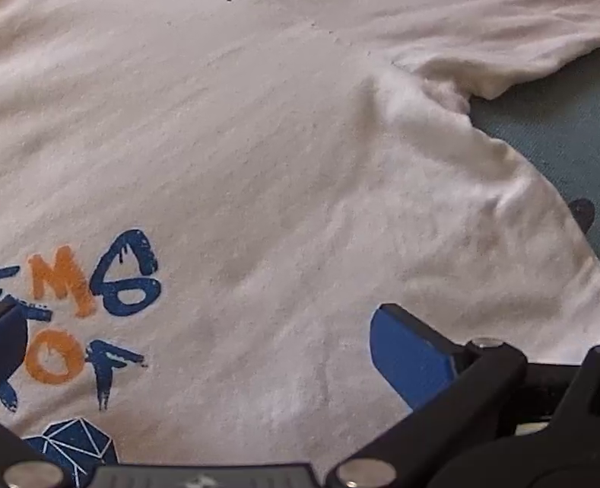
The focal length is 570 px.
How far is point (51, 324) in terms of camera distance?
0.528ft

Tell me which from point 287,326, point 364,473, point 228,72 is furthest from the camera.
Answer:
point 228,72

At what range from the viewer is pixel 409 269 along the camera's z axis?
0.194m

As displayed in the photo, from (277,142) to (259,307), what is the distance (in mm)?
58

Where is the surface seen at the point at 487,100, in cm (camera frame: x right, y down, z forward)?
(8.1, -5.7, 22.5)

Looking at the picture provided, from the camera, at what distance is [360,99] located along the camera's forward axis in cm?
20.8

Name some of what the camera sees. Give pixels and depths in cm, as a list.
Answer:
- shirt [206, 135]: 19.1 cm

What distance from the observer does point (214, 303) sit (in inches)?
6.93

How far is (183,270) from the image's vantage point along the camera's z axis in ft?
0.579

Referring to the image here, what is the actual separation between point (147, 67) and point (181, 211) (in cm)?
5.8

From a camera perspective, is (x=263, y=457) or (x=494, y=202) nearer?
(x=263, y=457)

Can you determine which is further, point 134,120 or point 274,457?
point 134,120

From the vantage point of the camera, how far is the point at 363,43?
0.710 ft

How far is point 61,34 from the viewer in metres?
0.191

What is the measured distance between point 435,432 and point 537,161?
17.7 centimetres

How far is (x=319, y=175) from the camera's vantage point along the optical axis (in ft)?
0.646

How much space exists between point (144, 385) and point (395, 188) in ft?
0.357

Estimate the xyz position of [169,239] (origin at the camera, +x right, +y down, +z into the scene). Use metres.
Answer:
(-0.042, -0.001, 0.178)
